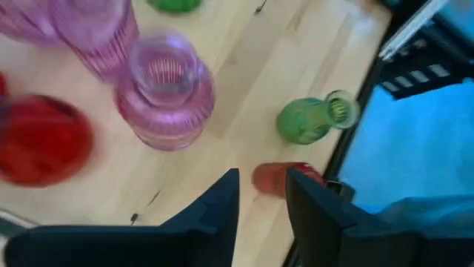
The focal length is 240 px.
Are the gripper and the green vase at (x=306, y=119) aligned to within 4.1 cm?

no

If I wanted my jaws lined up with the pink vase at (x=165, y=99), how far would I slide sideways?

left 5.2 cm

Robot, how far forward along the gripper's axis is the pink vase at (x=165, y=99) from your fingertips?

approx. 3.7 cm

Give the along-axis distance from the fingertip plane to the green vase at (x=306, y=119).

approx. 23.8 cm

